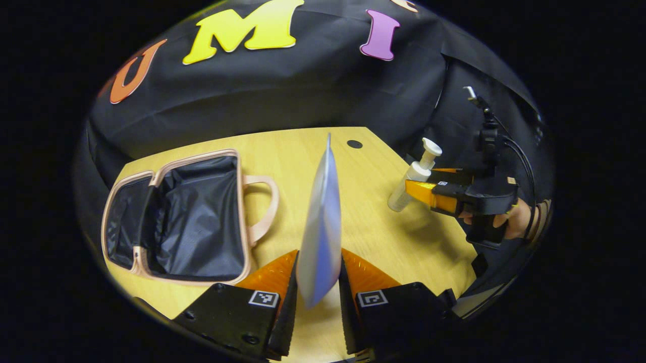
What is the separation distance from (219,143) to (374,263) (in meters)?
0.582

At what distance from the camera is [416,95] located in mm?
473

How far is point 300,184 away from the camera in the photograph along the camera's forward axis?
1.213 feet

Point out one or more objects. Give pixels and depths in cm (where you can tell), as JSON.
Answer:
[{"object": "tube", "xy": [320, 237]}, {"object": "bottle", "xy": [412, 174], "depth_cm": 26.8}, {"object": "table", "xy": [303, 150], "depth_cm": 46.6}, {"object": "case", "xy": [186, 217], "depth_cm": 23.7}]

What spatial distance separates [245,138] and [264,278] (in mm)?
514

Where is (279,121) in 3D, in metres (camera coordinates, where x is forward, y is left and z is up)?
(0.503, 0.144, 0.246)

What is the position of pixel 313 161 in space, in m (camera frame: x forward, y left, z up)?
(0.437, 0.021, 0.071)

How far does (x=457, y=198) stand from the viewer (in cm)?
15.5

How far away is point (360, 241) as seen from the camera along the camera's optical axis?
0.282 metres

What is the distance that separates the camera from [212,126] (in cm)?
41.4

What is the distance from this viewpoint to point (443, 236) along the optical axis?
0.303m

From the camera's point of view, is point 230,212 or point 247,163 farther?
point 247,163

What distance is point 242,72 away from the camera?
0.312 meters

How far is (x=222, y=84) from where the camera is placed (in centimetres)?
31.6

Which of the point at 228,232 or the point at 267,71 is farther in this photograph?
the point at 267,71

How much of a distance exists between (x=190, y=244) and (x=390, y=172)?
535mm

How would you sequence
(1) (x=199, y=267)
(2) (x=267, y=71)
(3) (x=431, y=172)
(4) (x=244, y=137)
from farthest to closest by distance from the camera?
(4) (x=244, y=137) → (2) (x=267, y=71) → (3) (x=431, y=172) → (1) (x=199, y=267)

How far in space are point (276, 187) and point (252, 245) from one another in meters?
0.117
